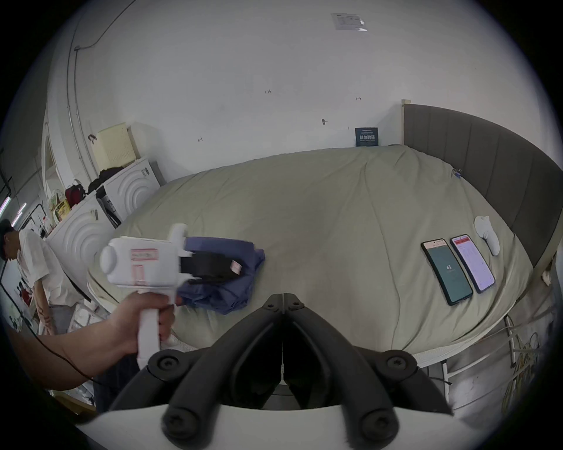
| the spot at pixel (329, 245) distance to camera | 35.9 centimeters. |
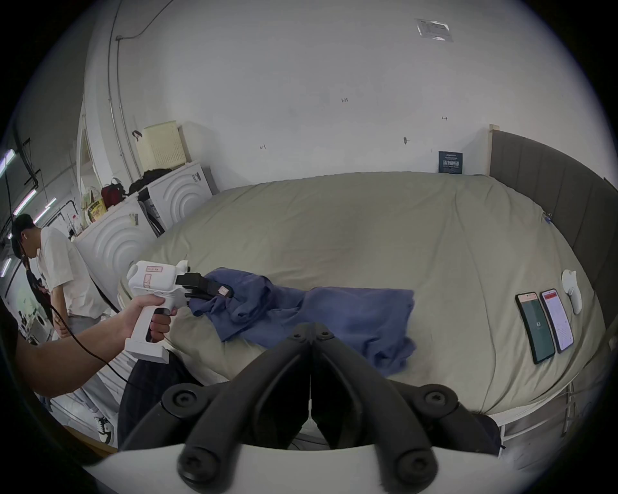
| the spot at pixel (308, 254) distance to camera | 46.4 centimeters. |
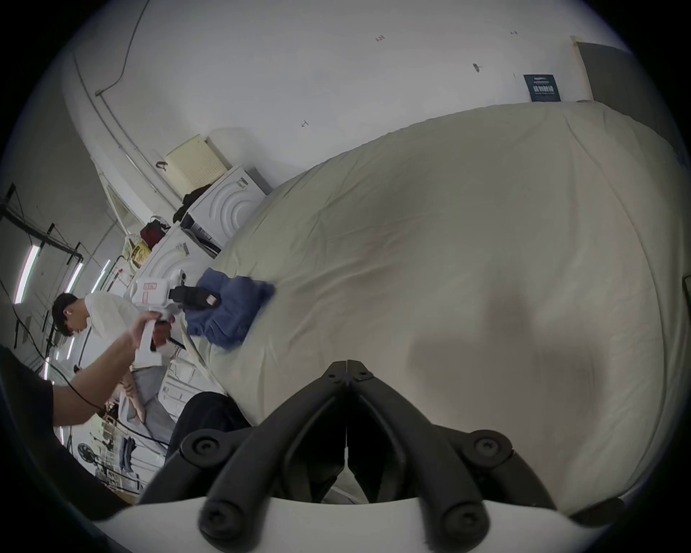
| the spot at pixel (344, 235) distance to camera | 37.0 centimeters. |
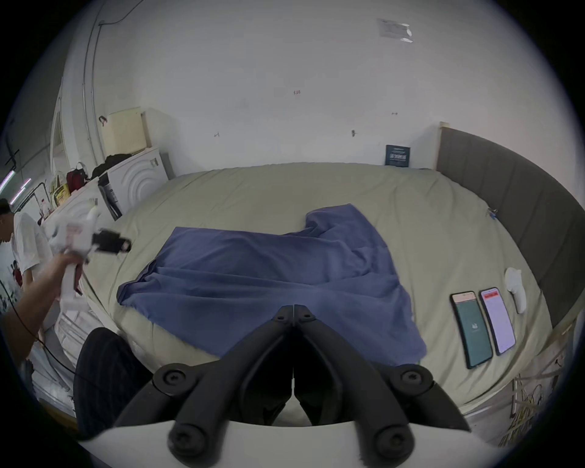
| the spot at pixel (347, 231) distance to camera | 40.1 centimeters. |
